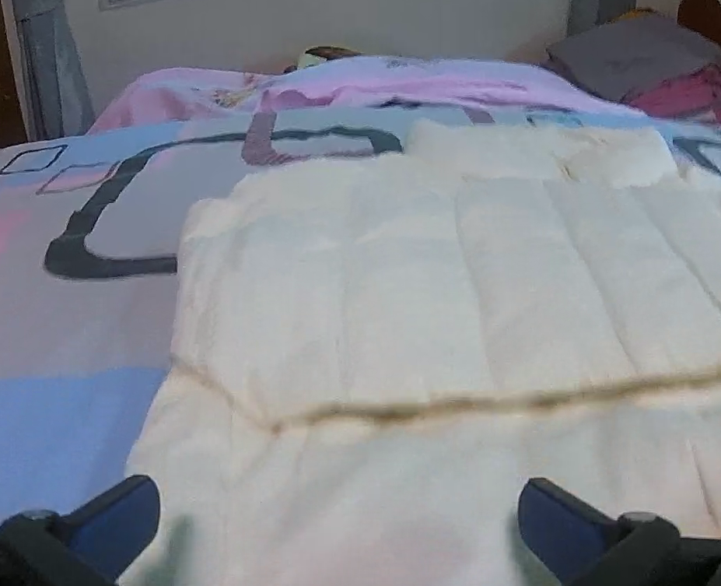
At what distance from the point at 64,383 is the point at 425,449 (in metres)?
0.171

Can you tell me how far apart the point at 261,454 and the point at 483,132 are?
1.096 feet

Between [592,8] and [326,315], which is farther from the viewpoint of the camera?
[592,8]

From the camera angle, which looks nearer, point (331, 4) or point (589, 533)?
point (589, 533)

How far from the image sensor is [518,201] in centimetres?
31.7

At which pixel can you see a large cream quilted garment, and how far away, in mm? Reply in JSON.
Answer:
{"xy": [511, 315], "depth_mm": 247}

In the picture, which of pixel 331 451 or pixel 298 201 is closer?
pixel 331 451

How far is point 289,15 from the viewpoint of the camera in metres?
1.677

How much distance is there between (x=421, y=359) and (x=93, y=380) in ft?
0.491

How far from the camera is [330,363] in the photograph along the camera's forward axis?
0.737 ft

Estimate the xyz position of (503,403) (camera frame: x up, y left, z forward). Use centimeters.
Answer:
(-4.0, -5.3, 20.6)

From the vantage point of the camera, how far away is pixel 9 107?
154.8 centimetres

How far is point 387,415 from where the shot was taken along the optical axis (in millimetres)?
203

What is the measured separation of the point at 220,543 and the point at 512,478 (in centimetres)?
9.3

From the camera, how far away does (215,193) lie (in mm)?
423

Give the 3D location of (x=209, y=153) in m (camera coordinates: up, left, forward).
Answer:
(0.126, 0.134, 0.496)

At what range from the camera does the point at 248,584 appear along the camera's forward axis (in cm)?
14.3

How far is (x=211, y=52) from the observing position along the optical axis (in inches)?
66.61
